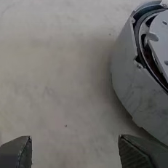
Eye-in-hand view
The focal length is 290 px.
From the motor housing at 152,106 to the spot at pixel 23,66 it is 6.8 cm.
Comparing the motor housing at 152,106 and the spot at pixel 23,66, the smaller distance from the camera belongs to the motor housing at 152,106.
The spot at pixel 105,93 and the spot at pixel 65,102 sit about 2.3 cm from each other.
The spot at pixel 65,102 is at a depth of 14.3 cm.
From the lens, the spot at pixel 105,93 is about 15.5 cm away.
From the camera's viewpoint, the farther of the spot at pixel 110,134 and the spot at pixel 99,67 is the spot at pixel 99,67.
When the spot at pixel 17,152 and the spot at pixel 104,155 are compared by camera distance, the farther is the spot at pixel 104,155.
